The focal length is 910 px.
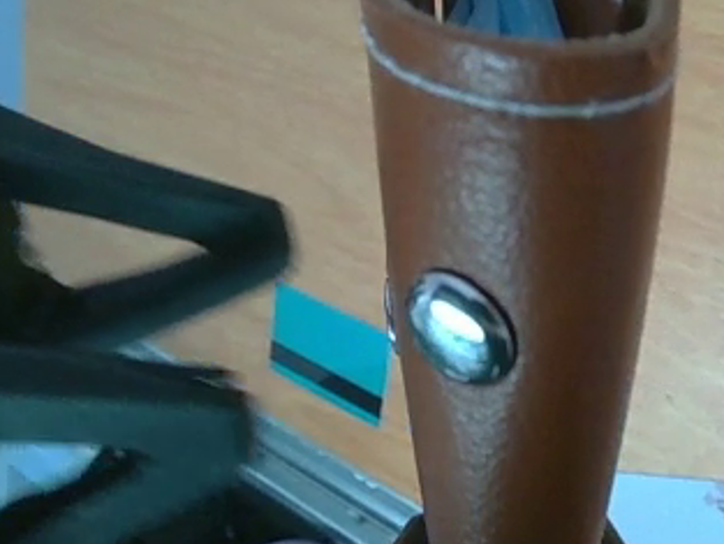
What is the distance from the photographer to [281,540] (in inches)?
21.24

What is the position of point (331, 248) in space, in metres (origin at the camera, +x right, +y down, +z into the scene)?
(-0.014, -0.012, 0.478)

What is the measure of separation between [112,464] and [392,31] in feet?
0.369

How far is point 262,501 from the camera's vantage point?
0.552 metres

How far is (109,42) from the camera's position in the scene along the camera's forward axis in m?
0.577

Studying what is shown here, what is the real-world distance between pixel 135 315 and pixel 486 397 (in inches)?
5.86

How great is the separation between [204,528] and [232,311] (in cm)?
12.5

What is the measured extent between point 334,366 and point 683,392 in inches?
7.88

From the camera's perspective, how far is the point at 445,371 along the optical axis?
51 mm

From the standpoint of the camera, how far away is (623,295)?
48mm

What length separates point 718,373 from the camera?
341 millimetres

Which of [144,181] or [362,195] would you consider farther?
[362,195]

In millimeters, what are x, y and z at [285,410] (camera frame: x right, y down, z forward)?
(-41, 78, 529)

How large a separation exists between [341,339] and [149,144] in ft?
0.599

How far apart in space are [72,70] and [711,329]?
44.6 cm

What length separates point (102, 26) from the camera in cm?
58.0

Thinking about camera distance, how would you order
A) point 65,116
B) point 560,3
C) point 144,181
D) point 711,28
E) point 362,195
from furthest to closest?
point 65,116
point 362,195
point 711,28
point 144,181
point 560,3

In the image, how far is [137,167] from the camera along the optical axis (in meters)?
0.173

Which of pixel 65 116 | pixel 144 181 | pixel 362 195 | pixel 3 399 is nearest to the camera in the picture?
pixel 3 399

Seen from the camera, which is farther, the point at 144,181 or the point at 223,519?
the point at 223,519

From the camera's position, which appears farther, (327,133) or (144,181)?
(327,133)

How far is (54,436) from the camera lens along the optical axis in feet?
0.433

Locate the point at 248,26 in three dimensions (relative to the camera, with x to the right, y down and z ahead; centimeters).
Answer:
(-5.8, -13.0, 48.8)
